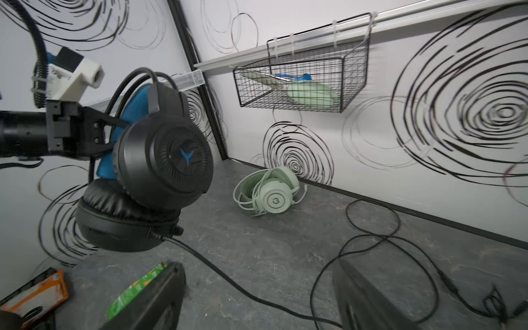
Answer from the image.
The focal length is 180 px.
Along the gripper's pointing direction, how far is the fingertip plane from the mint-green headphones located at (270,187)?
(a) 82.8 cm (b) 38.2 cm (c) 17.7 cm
b
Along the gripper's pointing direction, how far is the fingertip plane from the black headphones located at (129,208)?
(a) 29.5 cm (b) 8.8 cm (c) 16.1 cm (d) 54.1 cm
b
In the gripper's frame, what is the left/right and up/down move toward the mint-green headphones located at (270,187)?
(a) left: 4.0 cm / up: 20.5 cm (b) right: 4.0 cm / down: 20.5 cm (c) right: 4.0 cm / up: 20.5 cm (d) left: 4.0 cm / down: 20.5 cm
b
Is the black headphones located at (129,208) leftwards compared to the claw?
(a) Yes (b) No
a
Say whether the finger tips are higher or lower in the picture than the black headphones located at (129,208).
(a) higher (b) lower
b
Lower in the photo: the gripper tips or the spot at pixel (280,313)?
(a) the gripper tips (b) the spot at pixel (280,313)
b
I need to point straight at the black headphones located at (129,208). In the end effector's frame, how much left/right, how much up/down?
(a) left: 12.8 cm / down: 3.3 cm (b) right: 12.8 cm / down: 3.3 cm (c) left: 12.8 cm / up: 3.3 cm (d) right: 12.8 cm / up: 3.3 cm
a
